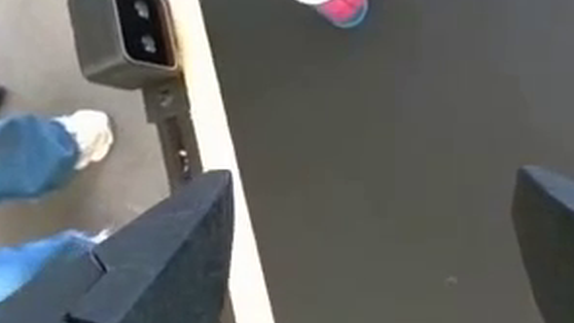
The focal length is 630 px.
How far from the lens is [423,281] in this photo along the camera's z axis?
0.952 ft

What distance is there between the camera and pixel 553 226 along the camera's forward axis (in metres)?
0.093

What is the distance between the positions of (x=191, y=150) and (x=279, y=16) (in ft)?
0.269

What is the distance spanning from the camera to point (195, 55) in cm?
33.1

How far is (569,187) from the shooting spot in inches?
3.77

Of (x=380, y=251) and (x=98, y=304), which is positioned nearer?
(x=98, y=304)

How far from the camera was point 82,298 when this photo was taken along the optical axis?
0.066m

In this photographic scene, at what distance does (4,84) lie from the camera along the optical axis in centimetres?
141.3

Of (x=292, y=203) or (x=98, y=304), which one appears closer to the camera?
(x=98, y=304)

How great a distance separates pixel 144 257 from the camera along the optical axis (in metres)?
0.075

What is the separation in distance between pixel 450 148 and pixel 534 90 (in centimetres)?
4.6

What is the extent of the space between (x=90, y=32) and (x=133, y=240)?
23.0 centimetres

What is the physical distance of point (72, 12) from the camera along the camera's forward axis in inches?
11.45

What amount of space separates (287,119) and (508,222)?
0.115m

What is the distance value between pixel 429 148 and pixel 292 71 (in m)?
0.077

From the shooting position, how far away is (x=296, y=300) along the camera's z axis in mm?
310

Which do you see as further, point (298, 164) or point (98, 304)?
point (298, 164)

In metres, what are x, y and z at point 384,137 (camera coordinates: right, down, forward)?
(0.046, -0.012, 0.297)

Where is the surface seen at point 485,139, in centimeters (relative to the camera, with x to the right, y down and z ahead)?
(9.0, -1.0, 28.1)

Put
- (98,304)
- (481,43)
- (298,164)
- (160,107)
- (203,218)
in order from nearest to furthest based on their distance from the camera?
1. (98,304)
2. (203,218)
3. (481,43)
4. (298,164)
5. (160,107)

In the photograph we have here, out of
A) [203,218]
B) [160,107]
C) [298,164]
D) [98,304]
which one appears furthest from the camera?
[160,107]

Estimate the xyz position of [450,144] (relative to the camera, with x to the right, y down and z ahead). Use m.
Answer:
(0.075, -0.008, 0.287)
